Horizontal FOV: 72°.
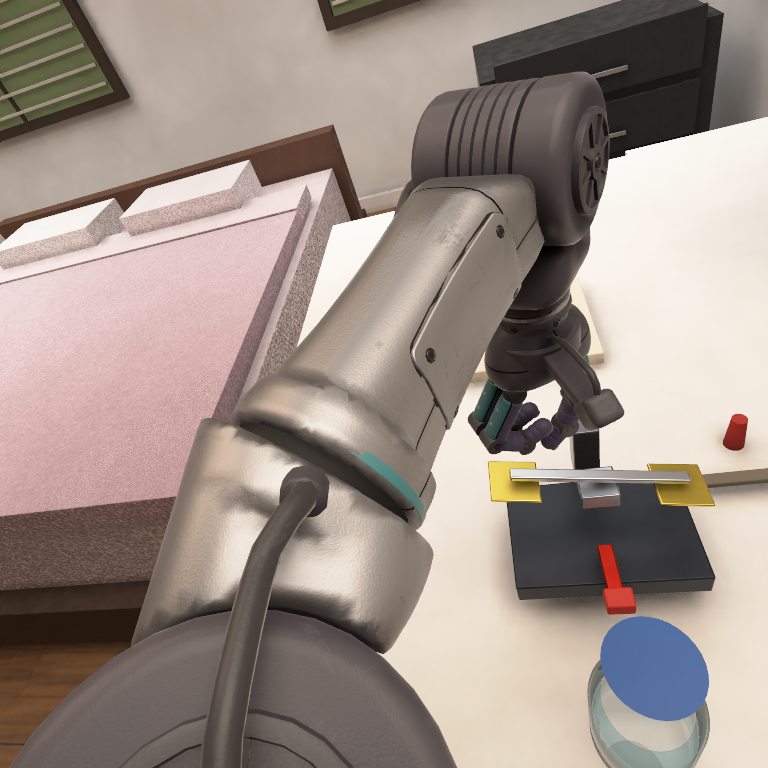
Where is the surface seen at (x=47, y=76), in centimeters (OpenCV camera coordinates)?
(-182.8, -167.0, 285.3)

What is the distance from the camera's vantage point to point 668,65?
1.640 metres

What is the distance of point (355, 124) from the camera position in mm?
2961

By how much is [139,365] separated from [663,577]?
1456 millimetres

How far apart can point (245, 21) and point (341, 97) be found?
580 mm

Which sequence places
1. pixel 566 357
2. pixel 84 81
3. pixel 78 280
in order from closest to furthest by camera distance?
pixel 566 357 < pixel 78 280 < pixel 84 81

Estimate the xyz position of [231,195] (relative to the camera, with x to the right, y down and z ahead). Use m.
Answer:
(-0.632, -0.781, 2.176)

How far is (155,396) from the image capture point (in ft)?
4.606

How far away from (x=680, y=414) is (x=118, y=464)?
116.8 centimetres

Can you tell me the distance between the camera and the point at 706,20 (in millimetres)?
1555

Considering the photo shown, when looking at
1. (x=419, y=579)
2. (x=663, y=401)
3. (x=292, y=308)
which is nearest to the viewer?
(x=419, y=579)

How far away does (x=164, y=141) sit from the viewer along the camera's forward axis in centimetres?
310.6

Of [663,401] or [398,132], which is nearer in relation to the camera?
[663,401]

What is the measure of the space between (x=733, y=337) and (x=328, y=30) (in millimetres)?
2627

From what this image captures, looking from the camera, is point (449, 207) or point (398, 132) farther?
point (398, 132)

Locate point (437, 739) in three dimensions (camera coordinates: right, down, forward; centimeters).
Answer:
(1.0, 6.4, 9.4)

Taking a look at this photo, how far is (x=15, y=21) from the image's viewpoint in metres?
2.673

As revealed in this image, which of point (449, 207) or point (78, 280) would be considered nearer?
point (449, 207)

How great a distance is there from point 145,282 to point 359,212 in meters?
1.144

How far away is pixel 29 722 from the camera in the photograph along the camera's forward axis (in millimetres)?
1503

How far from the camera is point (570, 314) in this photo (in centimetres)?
25.7

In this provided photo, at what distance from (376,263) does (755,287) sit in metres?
0.866

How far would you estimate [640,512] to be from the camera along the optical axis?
543 mm
